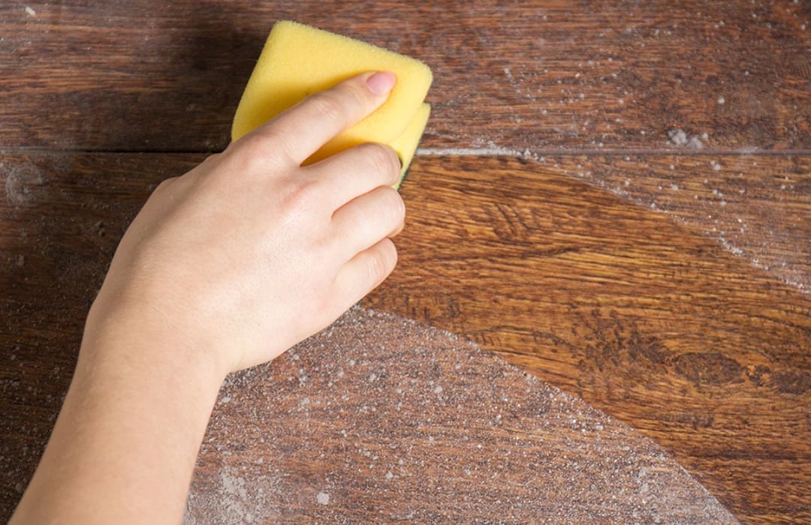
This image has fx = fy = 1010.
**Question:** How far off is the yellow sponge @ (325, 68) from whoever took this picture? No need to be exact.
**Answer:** 17 inches from the camera.

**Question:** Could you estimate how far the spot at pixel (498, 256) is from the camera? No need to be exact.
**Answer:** 18 inches or so.

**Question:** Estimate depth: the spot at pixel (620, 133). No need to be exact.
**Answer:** 18 inches from the camera.

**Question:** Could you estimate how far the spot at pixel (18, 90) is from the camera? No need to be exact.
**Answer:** It's about 19 inches away.

